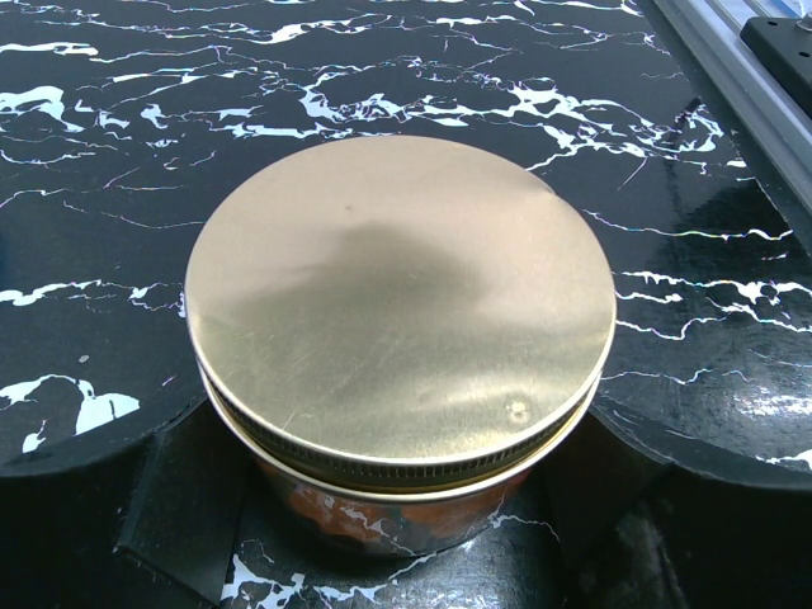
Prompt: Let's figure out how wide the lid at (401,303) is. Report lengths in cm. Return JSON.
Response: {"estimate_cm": 7.6}

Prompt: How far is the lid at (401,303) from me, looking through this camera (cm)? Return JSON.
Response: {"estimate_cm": 8.7}

